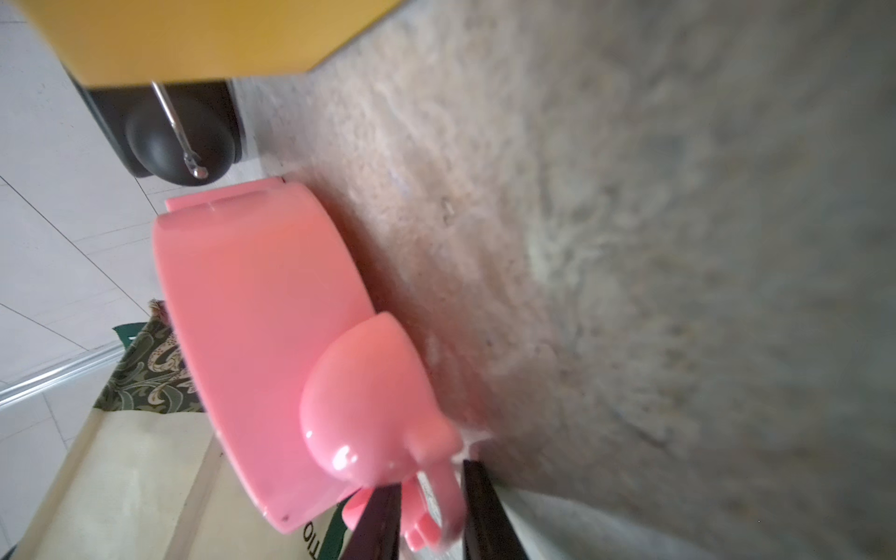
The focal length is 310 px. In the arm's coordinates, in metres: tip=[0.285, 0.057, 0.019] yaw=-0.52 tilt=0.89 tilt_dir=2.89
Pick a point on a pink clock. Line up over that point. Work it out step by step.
Pink clock: pixel (262, 315)
Going straight down, the gripper lands at: (437, 473)
Error right in the image: about -0.035 m
Error up in the image: about 0.049 m
Image right, in the arm's axes = (cos(yaw), sin(yaw)) = (cos(-0.52), sin(-0.52)) = (0.868, -0.497)
Image up, in the arm's axes = (-sin(yaw), cos(yaw)) = (0.497, 0.868)
Move = error right * image right + error up * image up = -0.035 * (0.868, -0.497) + 0.049 * (0.497, 0.868) = (-0.006, 0.060) m
New position = tip + move = (0.285, 0.057) + (-0.006, 0.060) = (0.279, 0.117) m
Distance to move = sqrt((-0.006)^2 + 0.060^2) = 0.060 m
Lined up already (within 0.02 m)? 0.060 >= 0.02, so no
